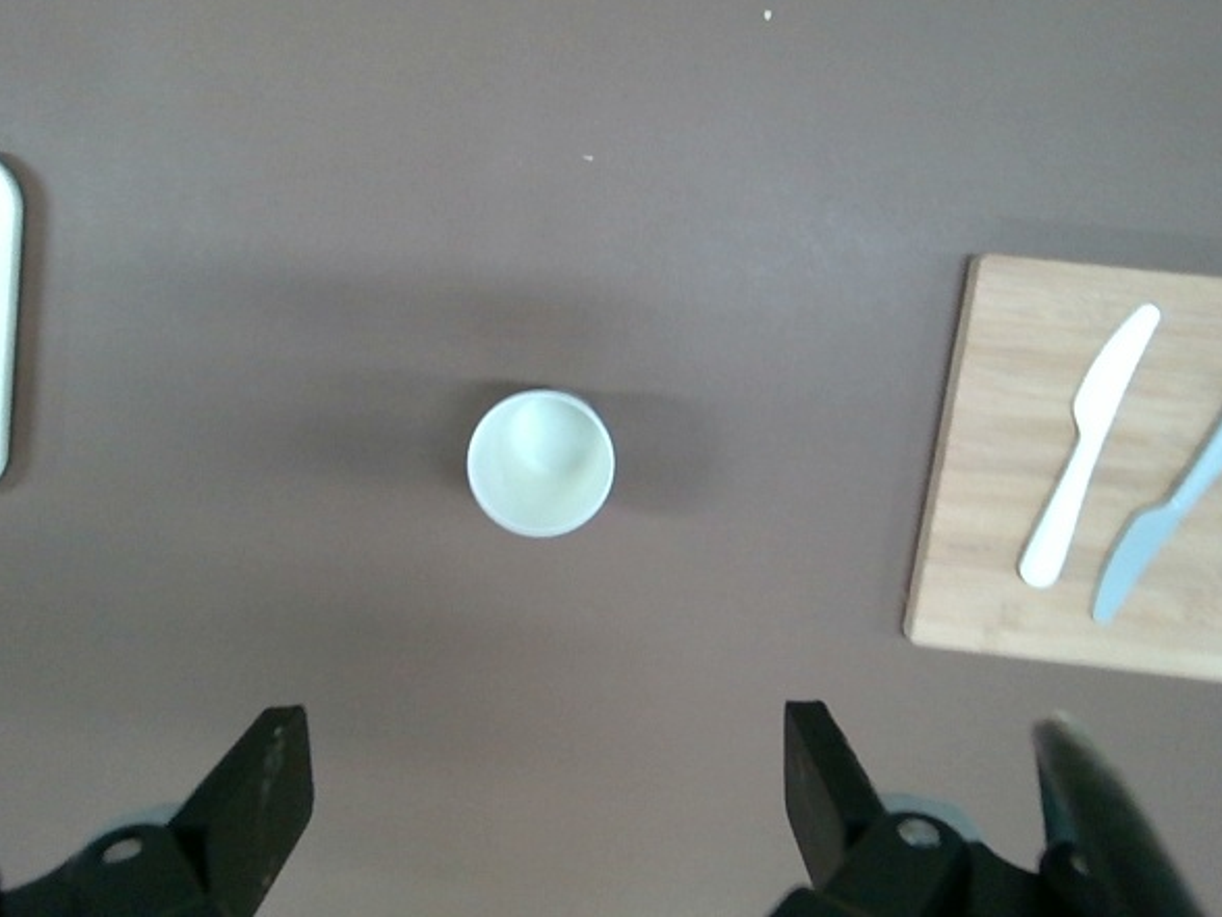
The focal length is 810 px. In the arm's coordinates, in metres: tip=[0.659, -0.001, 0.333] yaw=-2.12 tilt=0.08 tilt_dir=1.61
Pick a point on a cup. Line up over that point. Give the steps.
Cup: at (541, 448)
Where the gripper would land: (612, 439)
Gap right in the picture ~ -0.044 m
Gap up in the picture ~ -0.009 m
Picture right, in the arm's axes = (cos(yaw), sin(yaw)) = (cos(-2.12), sin(-2.12)) = (-0.522, -0.853)
Picture up, in the arm's axes = (-sin(yaw), cos(yaw)) = (0.853, -0.522)
Move = gap right * picture right + gap up * picture up = -0.044 * (-0.522, -0.853) + (-0.009) * (0.853, -0.522) = (0.015, 0.042) m
Goal = tip + move = (0.659, -0.001) + (0.015, 0.042) = (0.674, 0.041) m
Distance to move = sqrt(0.015**2 + 0.042**2) = 0.045 m
Lined up before moving (within 0.02 m)? 0.045 >= 0.02, so no
